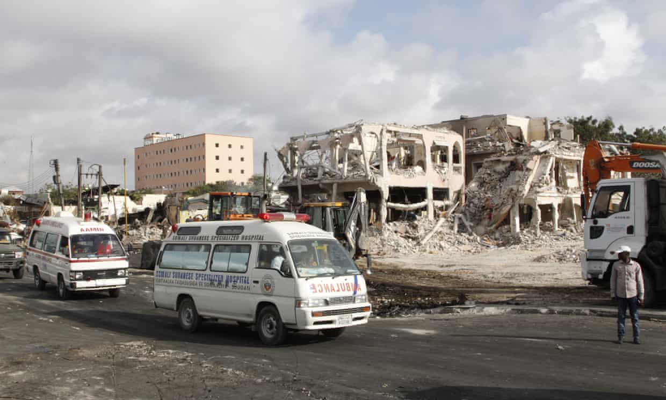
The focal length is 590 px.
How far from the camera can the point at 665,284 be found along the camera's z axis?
45.6ft

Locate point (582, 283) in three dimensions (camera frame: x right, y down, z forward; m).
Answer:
(8.41, 2.80, 20.02)

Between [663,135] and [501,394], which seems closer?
[501,394]

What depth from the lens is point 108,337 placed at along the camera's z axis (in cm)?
1167

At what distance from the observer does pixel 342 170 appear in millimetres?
39625

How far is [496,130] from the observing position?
1889 inches

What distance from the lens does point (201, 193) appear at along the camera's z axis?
78312mm

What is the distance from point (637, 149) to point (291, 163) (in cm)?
3048

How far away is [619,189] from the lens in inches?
587

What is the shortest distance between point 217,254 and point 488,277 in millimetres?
14025

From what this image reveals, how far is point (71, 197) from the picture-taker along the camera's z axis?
3083 inches

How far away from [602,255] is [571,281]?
5908mm

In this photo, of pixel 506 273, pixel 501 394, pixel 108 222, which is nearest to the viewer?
pixel 501 394

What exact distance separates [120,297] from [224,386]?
11895mm

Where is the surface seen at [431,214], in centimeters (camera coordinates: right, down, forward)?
(676, 98, 4072)

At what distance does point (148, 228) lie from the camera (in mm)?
51500

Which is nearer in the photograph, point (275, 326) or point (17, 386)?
point (17, 386)

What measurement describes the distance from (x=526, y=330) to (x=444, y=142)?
32062 mm

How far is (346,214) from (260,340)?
1730 centimetres

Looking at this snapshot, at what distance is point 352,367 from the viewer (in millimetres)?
8766

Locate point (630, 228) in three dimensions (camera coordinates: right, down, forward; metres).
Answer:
(7.23, 0.70, 14.44)

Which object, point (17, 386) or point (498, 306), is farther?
point (498, 306)

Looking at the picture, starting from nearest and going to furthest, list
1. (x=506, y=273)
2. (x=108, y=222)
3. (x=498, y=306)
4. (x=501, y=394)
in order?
(x=501, y=394) < (x=498, y=306) < (x=506, y=273) < (x=108, y=222)
